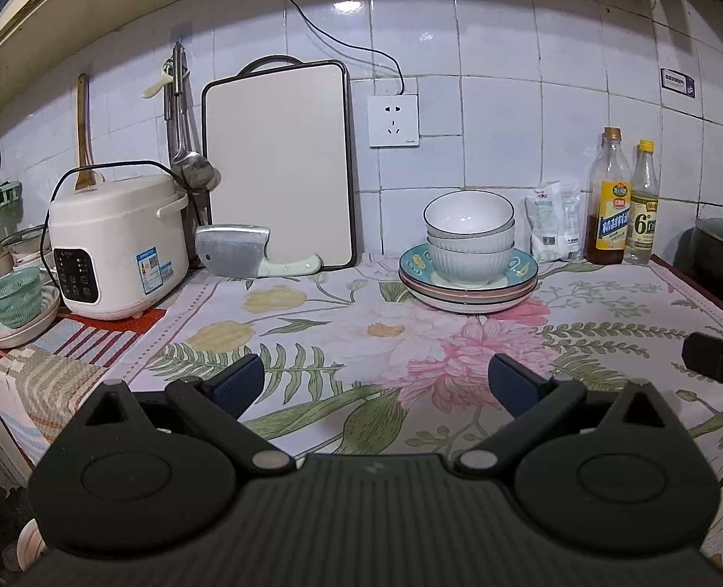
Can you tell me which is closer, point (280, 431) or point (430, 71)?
point (280, 431)

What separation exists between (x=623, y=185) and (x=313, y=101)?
1.890 feet

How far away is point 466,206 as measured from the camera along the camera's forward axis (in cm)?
46.0

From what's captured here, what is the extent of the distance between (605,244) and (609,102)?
0.283 metres

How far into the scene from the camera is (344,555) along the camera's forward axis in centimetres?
4.0

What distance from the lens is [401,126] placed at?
555 mm

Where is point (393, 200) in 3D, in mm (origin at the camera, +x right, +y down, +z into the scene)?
(58, -166, 620)

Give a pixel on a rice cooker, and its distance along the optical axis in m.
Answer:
(117, 247), 0.430 m

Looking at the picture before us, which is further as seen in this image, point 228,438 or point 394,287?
point 394,287

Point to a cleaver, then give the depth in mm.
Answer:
(255, 257), 612 mm

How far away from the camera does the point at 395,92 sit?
0.534m

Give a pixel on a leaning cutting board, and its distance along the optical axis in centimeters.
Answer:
(278, 167), 57.4 centimeters

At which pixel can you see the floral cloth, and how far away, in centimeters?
[369,333], 42.8 centimeters

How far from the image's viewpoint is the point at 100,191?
1.375 feet

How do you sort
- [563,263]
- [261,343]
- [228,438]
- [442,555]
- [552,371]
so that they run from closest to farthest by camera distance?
[442,555] → [228,438] → [552,371] → [261,343] → [563,263]

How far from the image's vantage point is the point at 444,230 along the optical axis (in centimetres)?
43.5

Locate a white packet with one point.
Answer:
(554,228)

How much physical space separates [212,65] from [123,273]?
16.41 inches

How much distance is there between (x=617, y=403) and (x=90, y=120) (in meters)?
0.976

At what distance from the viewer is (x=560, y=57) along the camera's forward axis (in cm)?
46.1

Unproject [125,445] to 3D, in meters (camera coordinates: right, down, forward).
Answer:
(-0.050, 0.033, 0.057)

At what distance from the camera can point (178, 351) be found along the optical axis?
41.1 centimetres
